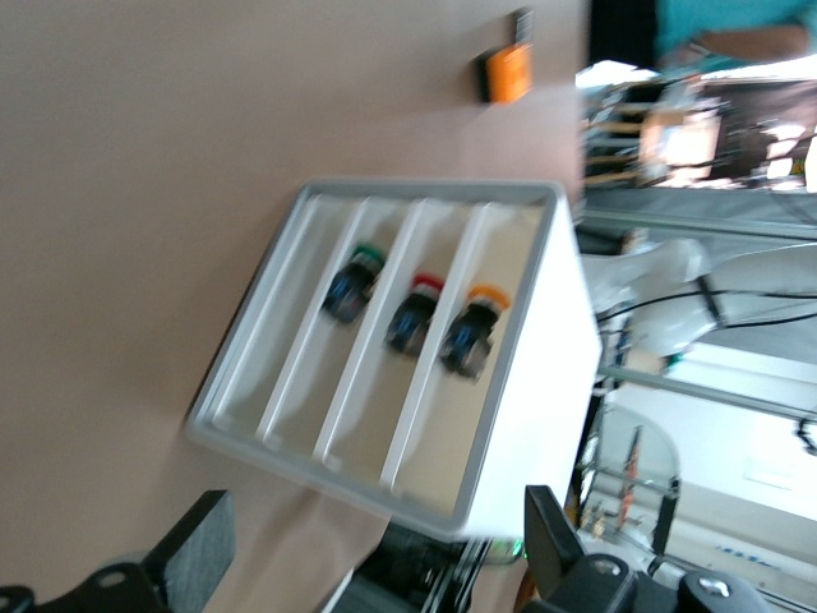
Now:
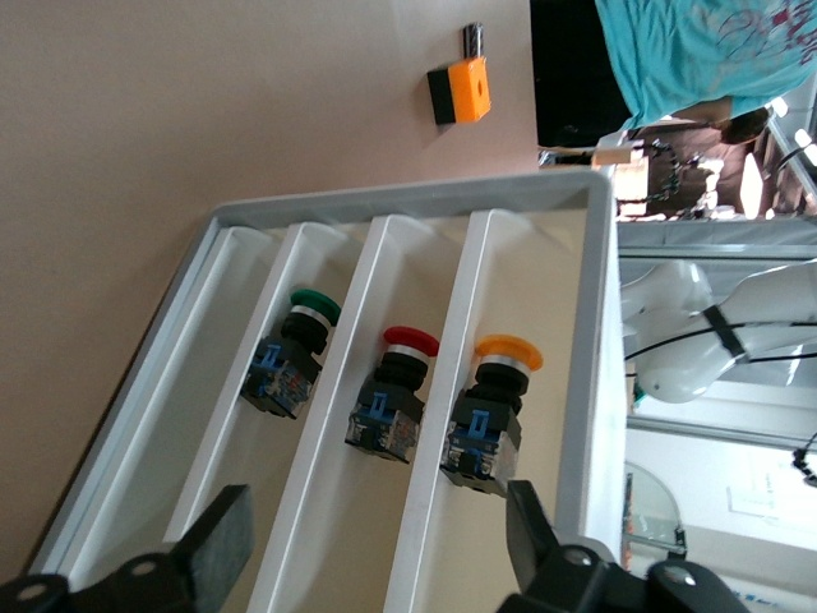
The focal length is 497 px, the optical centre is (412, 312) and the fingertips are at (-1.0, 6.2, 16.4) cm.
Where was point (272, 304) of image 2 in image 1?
[344, 251]
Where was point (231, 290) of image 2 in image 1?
[316, 239]
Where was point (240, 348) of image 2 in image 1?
[321, 279]
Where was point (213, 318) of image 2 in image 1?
[302, 257]
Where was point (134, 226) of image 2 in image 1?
[255, 193]
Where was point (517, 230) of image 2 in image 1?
[506, 216]
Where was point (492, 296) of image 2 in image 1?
[486, 259]
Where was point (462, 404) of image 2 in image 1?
[456, 323]
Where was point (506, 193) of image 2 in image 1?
[499, 193]
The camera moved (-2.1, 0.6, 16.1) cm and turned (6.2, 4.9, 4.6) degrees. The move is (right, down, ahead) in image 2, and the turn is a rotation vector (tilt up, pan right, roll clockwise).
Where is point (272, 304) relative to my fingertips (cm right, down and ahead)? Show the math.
Same point in image 1: (344, 251)
Lens distortion: small
Corrected for the turn = (344, 251) rotated by (-6.2, -4.9, -4.6) degrees = (298, 312)
Shift in x = 298 - 272 = 26 px
Pixels from centre = 298 - 412 = -114 px
Depth = (focal length * move right - pixels from centre * move ahead) / shift = (497 * (-2.1) - (-114) * 16.1) / 26 = (-1043.7 - (-1835.4)) / 26 = 791.7 / 26 = 30.5 cm
Right of the camera = (x - centre x) * depth / focal length = (272 - 412) * 30.5 / 497 = -8.6 cm
Down from the camera = (y - centre y) * depth / focal length = (304 - 312) * 30.5 / 497 = -0.5 cm
Offset = (right, down, depth) - fingertips = (-8.6, -0.5, 30.5) - (-1.0, 6.2, 16.4) = (-7.6, -6.7, 14.1) cm
Between the fingers? no
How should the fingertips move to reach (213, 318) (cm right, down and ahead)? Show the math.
Same point in image 1: (302, 257)
Lens distortion: small
Corrected for the turn = (302, 257) rotated by (-6.2, -4.9, -4.6) degrees = (255, 321)
Shift in x = 255 - 213 = 42 px
Pixels from centre = 255 - 412 = -157 px
Depth = (focal length * move right - pixels from centre * move ahead) / shift = (497 * (-2.1) - (-157) * 16.1) / 42 = (-1043.7 - (-2527.7)) / 42 = 1484 / 42 = 35.3 cm
Right of the camera = (x - centre x) * depth / focal length = (213 - 412) * 35.3 / 497 = -14.1 cm
Down from the camera = (y - centre y) * depth / focal length = (318 - 312) * 35.3 / 497 = 0.4 cm
Offset = (right, down, depth) - fingertips = (-14.1, 0.4, 35.3) - (-1.0, 6.2, 16.4) = (-13.1, -5.8, 18.9) cm
Between the fingers? no
